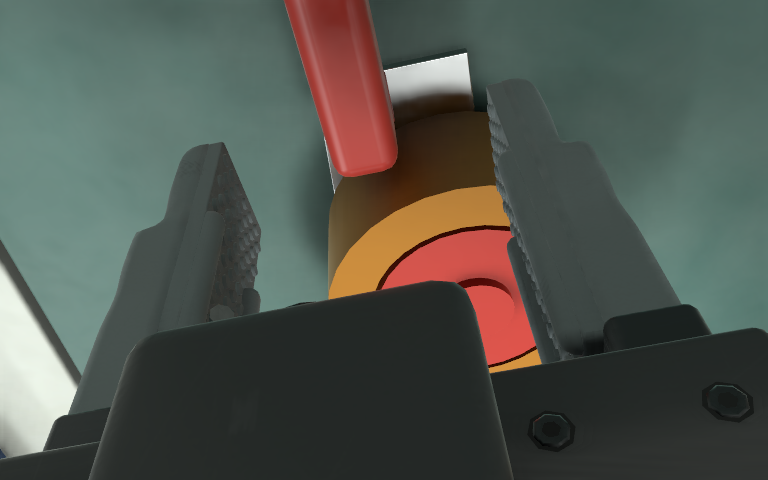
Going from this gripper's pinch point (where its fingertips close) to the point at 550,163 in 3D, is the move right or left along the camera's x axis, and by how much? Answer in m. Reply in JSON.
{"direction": "right", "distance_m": 0.034}

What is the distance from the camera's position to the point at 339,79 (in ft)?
0.620

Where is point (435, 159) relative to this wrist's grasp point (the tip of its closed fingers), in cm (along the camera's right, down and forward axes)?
(2.2, -0.9, 6.5)

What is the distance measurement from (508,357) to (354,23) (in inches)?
5.77

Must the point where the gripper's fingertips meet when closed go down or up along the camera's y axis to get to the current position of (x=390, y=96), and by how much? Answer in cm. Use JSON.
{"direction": "up", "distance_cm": 3.4}

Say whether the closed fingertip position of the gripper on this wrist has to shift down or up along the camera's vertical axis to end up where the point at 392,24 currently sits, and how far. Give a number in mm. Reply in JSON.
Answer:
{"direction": "up", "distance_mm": 56}

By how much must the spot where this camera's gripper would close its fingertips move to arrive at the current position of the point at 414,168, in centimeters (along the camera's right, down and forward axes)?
(1.5, -0.6, 6.5)

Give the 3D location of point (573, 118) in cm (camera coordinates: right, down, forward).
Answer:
(7.4, -4.7, 25.5)

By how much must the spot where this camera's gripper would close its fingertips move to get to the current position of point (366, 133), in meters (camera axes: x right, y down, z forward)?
(-0.001, -0.014, 0.044)

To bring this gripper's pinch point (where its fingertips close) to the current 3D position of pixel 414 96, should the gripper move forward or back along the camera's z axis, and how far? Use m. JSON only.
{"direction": "forward", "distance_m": 0.083}

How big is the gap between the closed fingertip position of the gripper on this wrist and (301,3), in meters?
0.051

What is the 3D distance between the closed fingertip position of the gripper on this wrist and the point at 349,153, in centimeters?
4.9

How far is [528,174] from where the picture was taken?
11.8 centimetres

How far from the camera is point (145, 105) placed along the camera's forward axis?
241 mm

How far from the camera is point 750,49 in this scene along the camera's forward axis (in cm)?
24.1

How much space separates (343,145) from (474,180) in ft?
0.142

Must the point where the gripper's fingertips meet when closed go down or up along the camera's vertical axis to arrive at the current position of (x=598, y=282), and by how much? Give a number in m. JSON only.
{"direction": "down", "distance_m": 0.025}

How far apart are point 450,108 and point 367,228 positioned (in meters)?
0.061

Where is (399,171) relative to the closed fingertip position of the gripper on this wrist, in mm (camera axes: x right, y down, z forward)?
(10, -5, 69)

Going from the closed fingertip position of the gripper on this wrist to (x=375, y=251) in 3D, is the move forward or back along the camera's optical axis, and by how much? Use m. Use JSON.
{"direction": "forward", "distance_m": 0.064}
